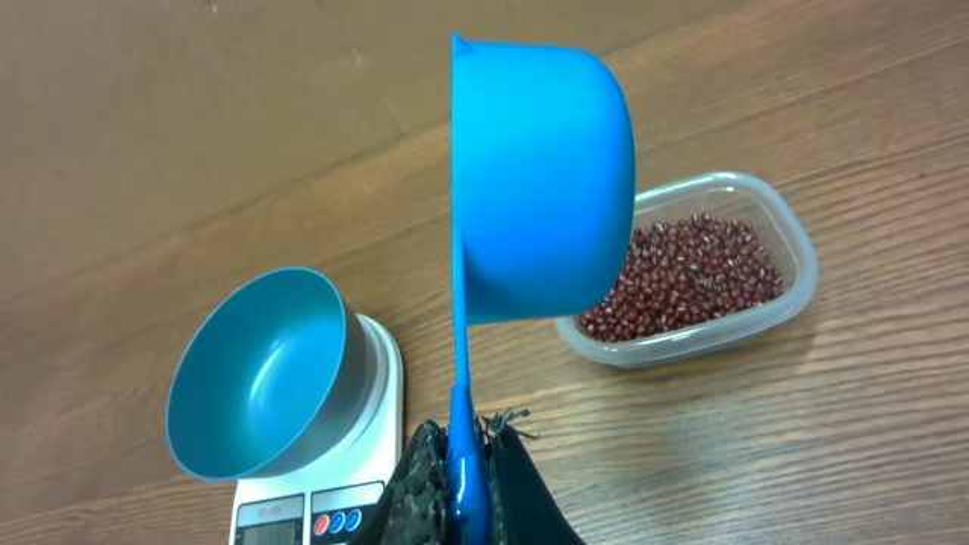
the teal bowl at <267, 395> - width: 16.7 centimetres
